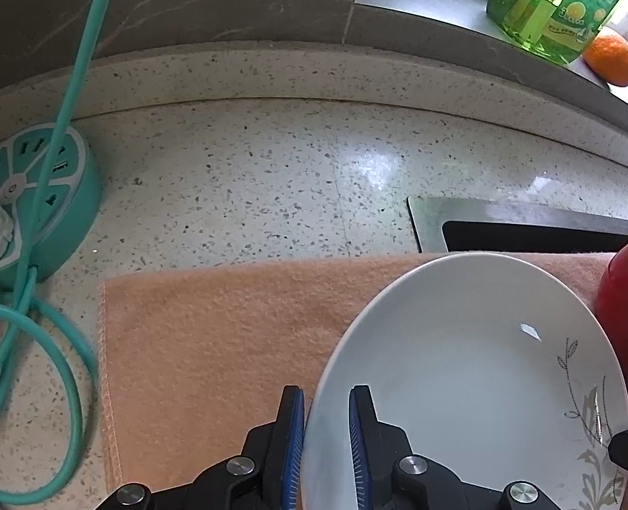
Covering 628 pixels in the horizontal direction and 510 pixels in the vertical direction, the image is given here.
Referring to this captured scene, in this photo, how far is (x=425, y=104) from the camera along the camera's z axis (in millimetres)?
282

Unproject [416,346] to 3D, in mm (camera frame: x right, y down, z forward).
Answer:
(44, 38, 146)

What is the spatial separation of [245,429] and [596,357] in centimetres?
18.2

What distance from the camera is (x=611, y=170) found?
33.5cm

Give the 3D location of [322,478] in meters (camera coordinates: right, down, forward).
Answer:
(0.002, 0.074, 0.104)

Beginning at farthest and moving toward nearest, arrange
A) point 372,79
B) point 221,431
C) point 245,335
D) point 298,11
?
point 372,79 → point 298,11 → point 245,335 → point 221,431

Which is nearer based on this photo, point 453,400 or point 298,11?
point 453,400

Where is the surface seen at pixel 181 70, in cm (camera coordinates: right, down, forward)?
(-9.5, -13.6, 22.4)

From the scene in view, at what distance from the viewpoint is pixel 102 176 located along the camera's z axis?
21.4cm

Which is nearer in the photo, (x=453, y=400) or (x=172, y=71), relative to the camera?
(x=453, y=400)

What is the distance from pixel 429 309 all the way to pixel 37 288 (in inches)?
8.65

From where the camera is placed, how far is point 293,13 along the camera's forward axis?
21.0cm

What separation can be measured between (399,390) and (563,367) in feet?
0.328

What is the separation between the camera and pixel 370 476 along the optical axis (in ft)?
0.223

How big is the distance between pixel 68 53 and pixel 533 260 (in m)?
0.349

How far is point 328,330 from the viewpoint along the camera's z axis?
0.154 metres

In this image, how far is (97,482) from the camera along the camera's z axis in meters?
0.133

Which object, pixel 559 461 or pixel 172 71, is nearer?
pixel 559 461

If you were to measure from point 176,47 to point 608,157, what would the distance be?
48.4cm

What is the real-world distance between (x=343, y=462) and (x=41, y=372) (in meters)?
0.170

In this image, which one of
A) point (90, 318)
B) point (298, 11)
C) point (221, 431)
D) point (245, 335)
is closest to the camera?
point (221, 431)

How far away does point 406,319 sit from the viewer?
142mm

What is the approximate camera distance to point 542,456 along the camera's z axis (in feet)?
0.449
